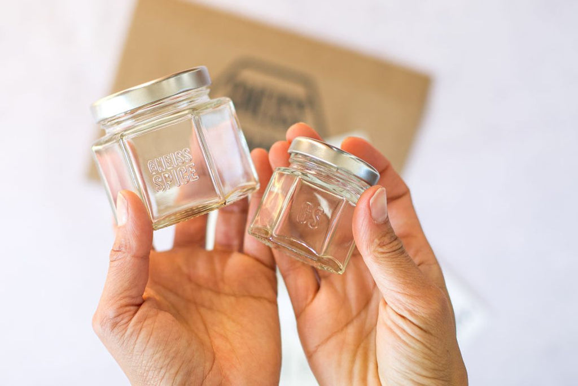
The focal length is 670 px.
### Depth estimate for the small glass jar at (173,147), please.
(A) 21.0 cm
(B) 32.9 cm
B

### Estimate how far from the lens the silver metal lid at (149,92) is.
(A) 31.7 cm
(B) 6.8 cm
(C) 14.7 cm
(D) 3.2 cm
A

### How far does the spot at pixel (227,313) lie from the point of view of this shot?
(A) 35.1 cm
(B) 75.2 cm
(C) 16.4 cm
A

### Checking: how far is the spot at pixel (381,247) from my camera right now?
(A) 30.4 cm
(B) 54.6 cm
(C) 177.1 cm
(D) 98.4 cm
A

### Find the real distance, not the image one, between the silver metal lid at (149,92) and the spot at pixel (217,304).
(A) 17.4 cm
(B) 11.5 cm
B

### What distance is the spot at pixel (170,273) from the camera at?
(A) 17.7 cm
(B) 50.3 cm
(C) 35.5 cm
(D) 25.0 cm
C

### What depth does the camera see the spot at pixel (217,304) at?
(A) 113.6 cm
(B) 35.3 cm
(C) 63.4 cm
B

